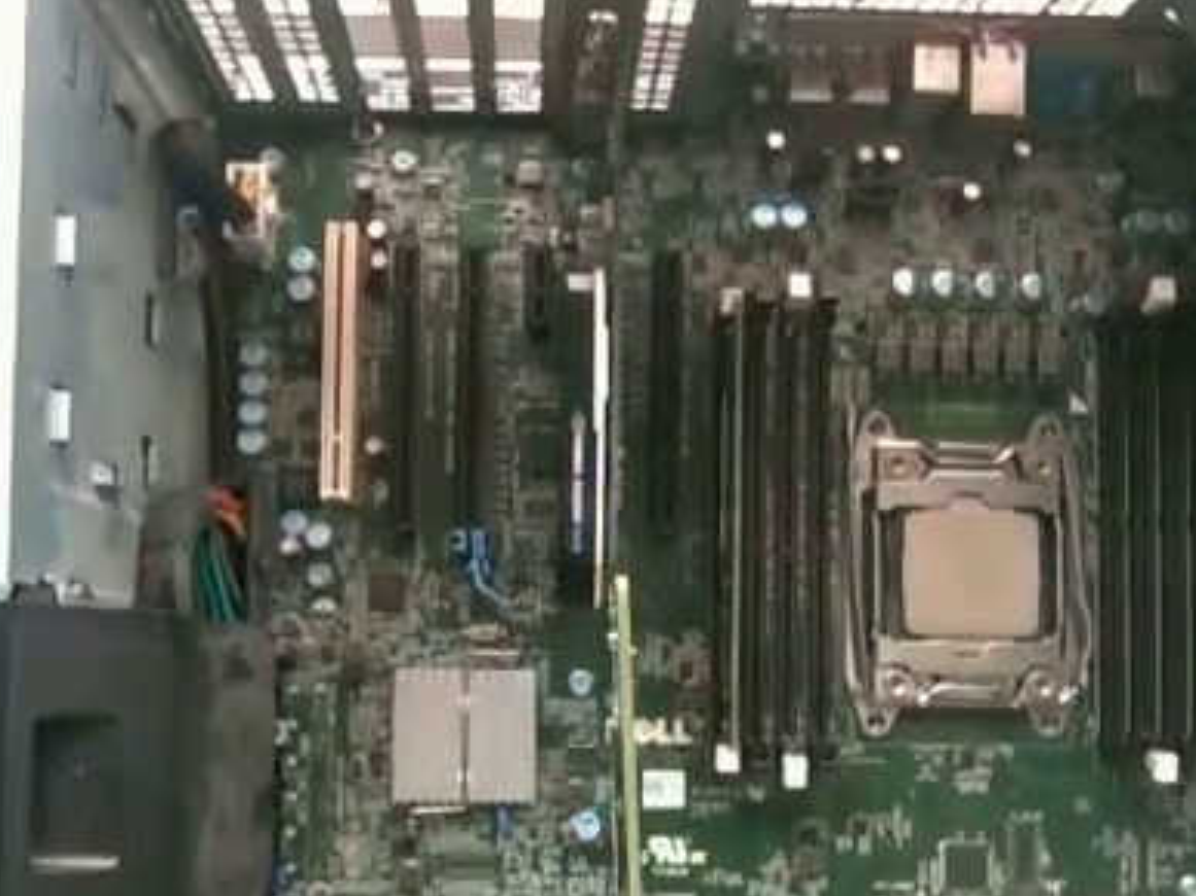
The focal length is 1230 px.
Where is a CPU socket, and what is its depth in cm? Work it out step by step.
Pixel: (971, 607)
Edge pixels: (968, 443), (968, 709)
Size in the image = 709 − 443 = 266 px
True size ≈ 8.4 cm
Depth = focal length × true size / size in the image = 1230 × 8.4 / 266 = 38.8 cm
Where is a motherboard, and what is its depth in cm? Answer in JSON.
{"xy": [882, 400], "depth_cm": 39.1}
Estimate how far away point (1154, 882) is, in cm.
38.8
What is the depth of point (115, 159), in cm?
29.7
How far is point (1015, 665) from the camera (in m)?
0.383
